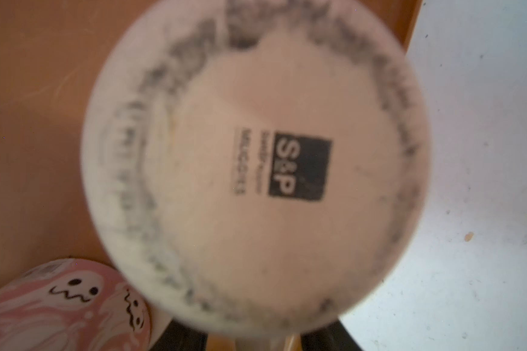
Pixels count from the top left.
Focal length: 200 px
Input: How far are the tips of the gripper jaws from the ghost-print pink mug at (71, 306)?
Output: 3.1 inches
